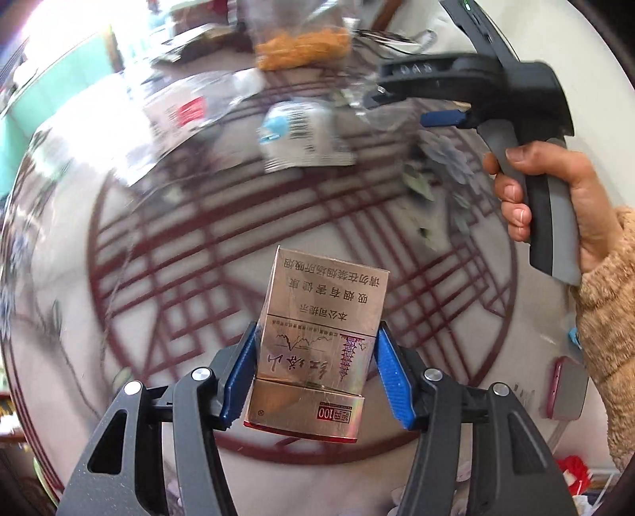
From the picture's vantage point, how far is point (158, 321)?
0.141 m

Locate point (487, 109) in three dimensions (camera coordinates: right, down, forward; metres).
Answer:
(0.109, -0.102, 0.103)

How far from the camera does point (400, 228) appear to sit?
0.634 feet

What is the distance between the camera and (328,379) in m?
0.103

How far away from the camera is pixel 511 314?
191 millimetres

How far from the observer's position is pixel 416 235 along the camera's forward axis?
194 mm

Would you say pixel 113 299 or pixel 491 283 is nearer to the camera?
pixel 113 299

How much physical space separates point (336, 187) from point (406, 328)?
12.6 centimetres

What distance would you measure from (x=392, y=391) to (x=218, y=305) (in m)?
0.120

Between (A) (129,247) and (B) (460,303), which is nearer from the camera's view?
(A) (129,247)

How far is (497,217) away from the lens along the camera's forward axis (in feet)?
0.744

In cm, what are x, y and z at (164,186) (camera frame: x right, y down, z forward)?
(-13.2, -6.9, 17.1)

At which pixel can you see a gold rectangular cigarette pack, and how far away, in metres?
[317, 345], 0.106 metres

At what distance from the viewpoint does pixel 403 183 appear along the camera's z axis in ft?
0.688

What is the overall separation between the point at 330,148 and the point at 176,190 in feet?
0.436

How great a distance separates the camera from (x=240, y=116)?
0.207 metres

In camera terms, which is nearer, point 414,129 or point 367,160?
point 367,160

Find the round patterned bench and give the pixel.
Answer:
(166,254)

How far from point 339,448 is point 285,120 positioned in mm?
252
